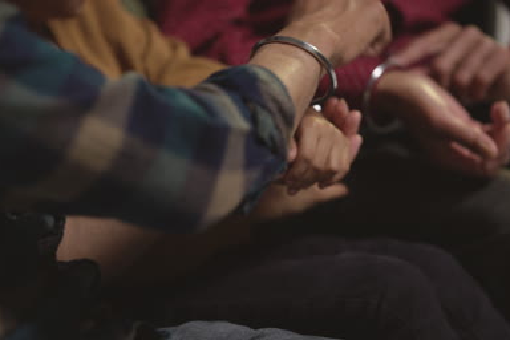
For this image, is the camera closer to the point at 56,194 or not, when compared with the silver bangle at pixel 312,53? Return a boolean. true
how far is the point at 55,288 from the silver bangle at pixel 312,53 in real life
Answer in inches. 10.7 inches
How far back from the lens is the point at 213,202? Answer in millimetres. 596 millimetres
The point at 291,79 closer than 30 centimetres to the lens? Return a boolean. false
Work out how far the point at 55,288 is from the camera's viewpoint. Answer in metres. 0.654 metres
